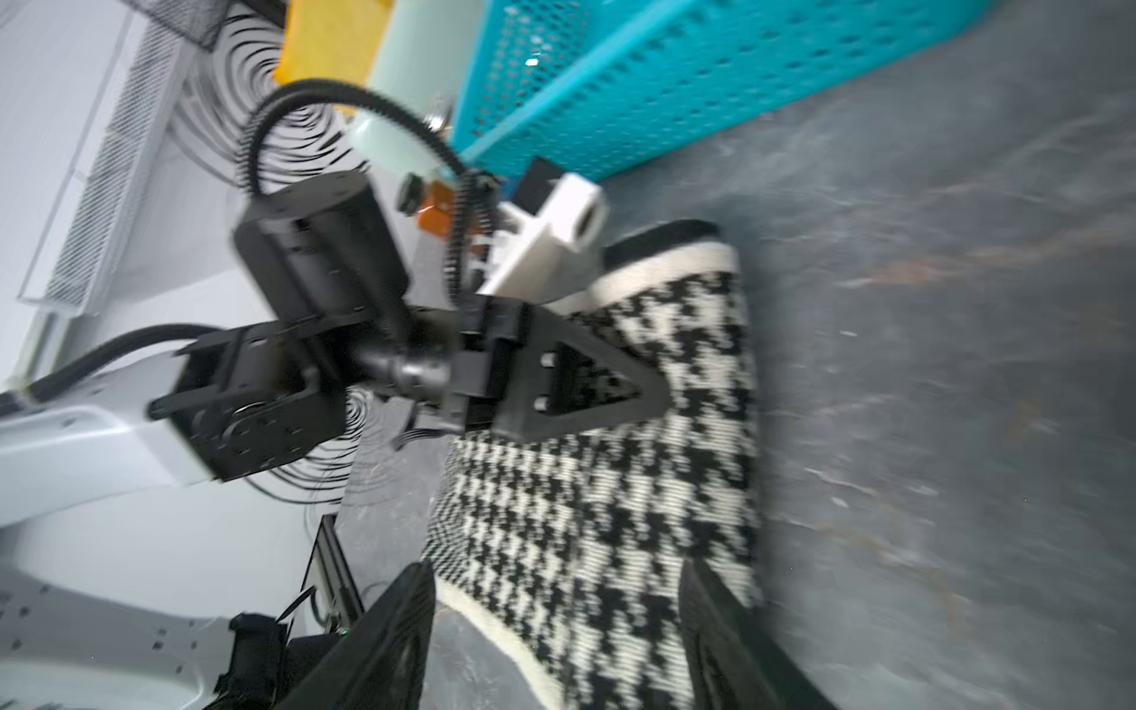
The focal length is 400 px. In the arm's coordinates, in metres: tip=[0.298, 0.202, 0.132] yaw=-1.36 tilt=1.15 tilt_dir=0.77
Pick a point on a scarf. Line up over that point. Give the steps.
Scarf: pixel (615, 491)
Spot straight below the gripper: (785, 568)
Error right in the picture: about -0.058 m
Error up in the picture: about 0.030 m
Picture right, in the arm's axes = (cos(yaw), sin(yaw)) = (cos(-1.36), sin(-1.36)) = (0.209, -0.978)
Picture up, in the arm's axes = (-sin(yaw), cos(yaw)) = (0.978, 0.209)
Move = error right * picture right + error up * picture up = -0.058 * (0.209, -0.978) + 0.030 * (0.978, 0.209) = (0.017, 0.063) m
Target = tip + move = (0.298, 0.202) + (0.017, 0.063) = (0.315, 0.265) m
Distance to move = sqrt(0.017^2 + 0.063^2) = 0.065 m
Already lined up (within 0.02 m)? 0.065 >= 0.02, so no
